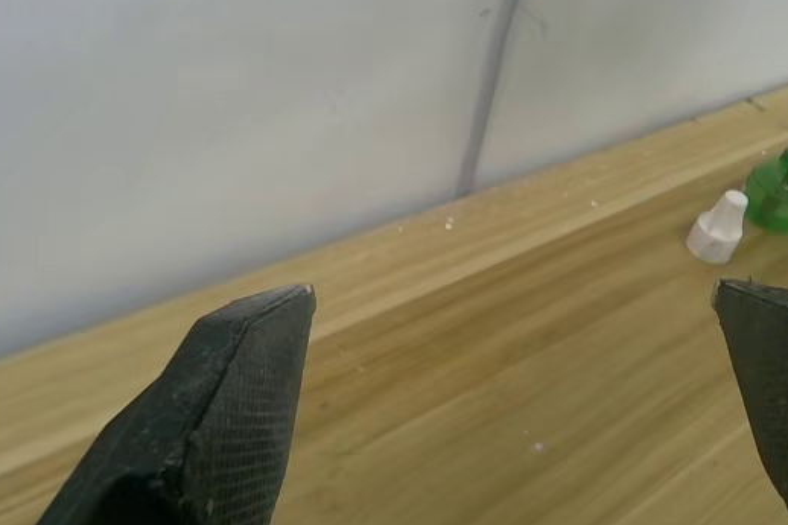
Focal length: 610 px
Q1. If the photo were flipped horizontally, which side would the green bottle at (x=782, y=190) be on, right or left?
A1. left

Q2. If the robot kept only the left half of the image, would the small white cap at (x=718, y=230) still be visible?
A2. no

